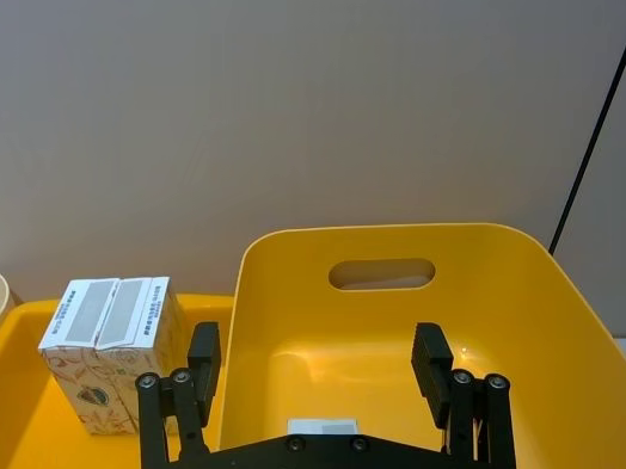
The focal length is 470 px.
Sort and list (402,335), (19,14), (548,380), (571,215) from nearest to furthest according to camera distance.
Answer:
(19,14)
(548,380)
(571,215)
(402,335)

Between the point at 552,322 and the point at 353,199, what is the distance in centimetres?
15.2

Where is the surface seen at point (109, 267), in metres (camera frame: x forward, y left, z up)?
(0.368, 0.164, -0.027)

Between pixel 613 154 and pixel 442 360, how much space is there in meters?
0.233

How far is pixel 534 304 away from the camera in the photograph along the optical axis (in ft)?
1.069

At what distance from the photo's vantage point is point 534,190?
32.6 cm

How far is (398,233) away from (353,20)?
14.7cm

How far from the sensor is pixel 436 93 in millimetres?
284

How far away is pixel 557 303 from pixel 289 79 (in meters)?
0.217

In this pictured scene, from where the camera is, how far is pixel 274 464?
11.5cm

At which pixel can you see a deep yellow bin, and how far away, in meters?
(526, 303), 0.335 meters

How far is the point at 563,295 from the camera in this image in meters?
0.298

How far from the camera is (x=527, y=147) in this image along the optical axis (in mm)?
306

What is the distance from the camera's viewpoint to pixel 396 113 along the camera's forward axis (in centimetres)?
29.2

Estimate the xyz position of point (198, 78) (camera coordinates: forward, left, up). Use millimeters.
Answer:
(276, 68, 93)

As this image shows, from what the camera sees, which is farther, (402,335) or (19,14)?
(402,335)

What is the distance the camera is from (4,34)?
25.8 cm

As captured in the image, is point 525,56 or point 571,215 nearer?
point 525,56
